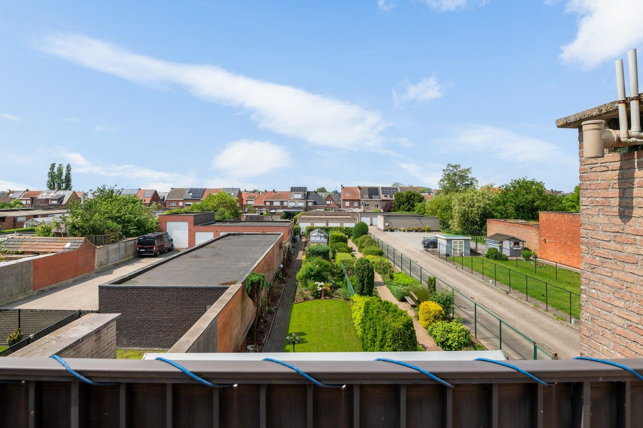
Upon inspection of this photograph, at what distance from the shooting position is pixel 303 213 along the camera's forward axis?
57.5m

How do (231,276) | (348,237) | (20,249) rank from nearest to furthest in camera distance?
1. (231,276)
2. (20,249)
3. (348,237)

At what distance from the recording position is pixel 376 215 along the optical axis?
5912 cm

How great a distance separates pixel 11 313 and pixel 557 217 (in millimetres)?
33537

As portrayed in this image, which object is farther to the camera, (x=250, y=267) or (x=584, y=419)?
(x=250, y=267)

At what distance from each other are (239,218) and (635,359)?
183 feet

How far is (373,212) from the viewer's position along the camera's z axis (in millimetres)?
63844

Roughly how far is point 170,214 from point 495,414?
3772cm

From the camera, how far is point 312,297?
58.3 feet

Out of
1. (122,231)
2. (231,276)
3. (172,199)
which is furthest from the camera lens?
(172,199)

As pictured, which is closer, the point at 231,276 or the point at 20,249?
the point at 231,276

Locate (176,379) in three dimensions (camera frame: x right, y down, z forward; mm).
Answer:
(-978, 1113, 2254)

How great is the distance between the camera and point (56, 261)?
20.3 m

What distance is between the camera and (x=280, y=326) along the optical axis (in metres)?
13.9

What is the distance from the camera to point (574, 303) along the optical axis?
16.2 metres

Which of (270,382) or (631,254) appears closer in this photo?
(270,382)

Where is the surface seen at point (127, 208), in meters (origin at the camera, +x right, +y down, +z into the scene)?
(-18.32, -0.51, 31.67)

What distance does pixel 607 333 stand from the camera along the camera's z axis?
3.82 meters

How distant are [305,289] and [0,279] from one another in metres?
15.2

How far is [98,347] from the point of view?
5.04m

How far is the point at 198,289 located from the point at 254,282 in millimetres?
1872

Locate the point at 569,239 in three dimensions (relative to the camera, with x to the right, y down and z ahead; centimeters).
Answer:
(1894, 192, 2555)

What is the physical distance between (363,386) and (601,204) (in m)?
3.59
